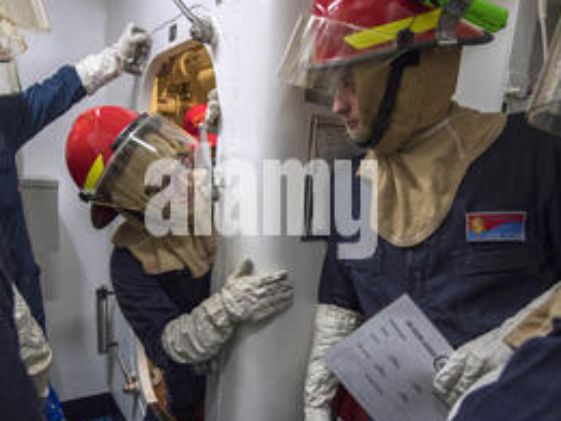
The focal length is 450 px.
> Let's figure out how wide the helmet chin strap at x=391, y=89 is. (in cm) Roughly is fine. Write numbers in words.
Two centimetres
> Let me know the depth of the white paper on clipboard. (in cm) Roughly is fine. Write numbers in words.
Sixty-nine centimetres
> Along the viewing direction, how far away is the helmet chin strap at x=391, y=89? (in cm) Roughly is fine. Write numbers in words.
Seventy-one centimetres
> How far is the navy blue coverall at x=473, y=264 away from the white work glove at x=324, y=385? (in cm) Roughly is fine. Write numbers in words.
Thirty-five centimetres
